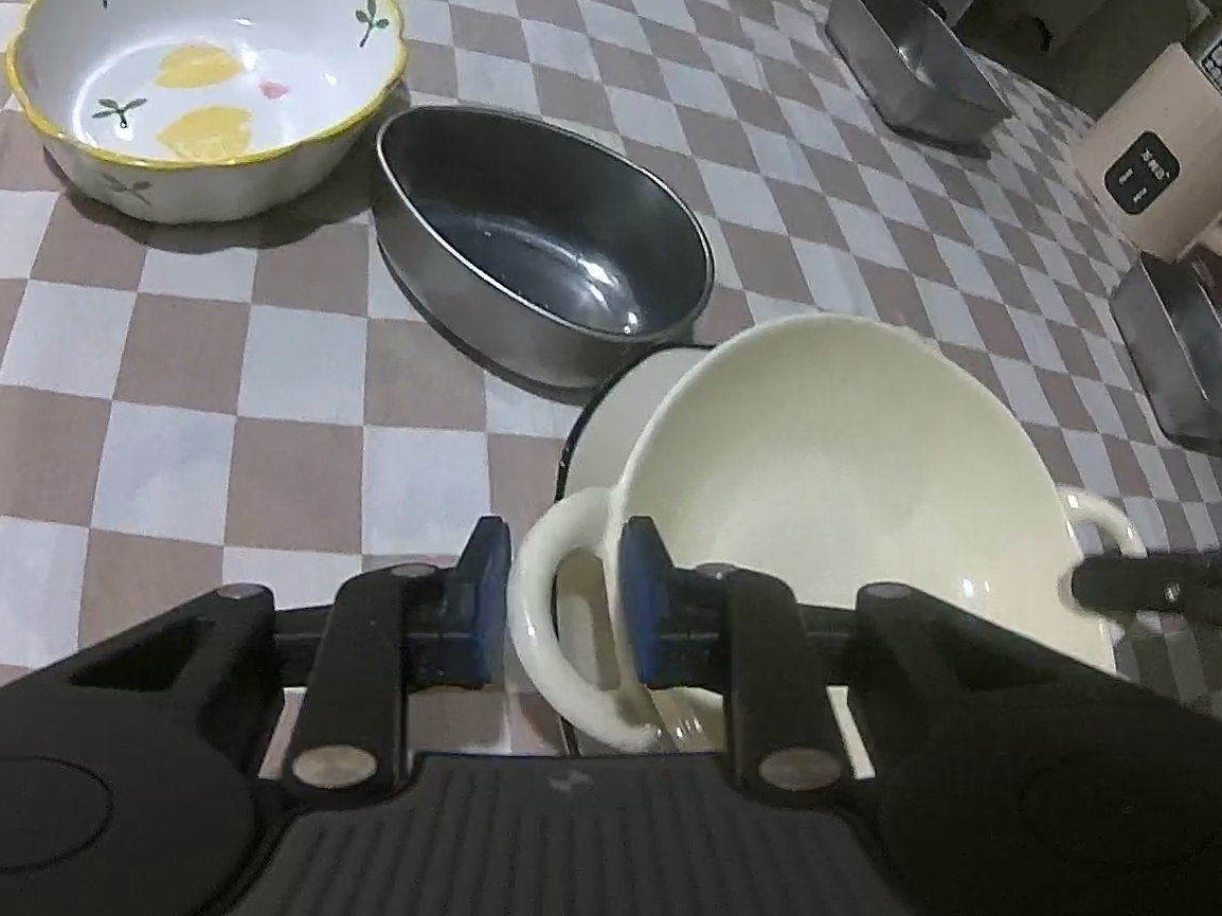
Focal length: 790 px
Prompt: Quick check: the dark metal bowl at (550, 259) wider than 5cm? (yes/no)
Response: yes

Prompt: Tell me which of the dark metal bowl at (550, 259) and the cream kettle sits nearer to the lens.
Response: the dark metal bowl

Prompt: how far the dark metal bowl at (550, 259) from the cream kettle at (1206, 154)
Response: 57.5cm

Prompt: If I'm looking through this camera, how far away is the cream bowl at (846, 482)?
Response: 22.8cm

